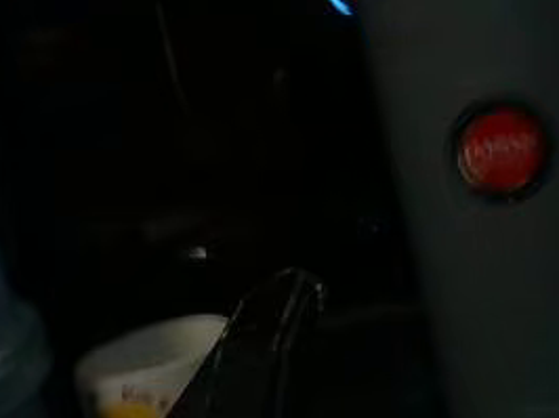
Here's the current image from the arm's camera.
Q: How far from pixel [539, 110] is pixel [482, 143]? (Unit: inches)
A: That's roughly 1.1 inches.
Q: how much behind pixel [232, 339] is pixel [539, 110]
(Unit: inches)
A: Close to 10.7 inches.
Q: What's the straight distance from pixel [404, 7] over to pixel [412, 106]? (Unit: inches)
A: Roughly 1.8 inches in a straight line.
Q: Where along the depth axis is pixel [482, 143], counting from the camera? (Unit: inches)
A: Estimated at 14.6 inches.
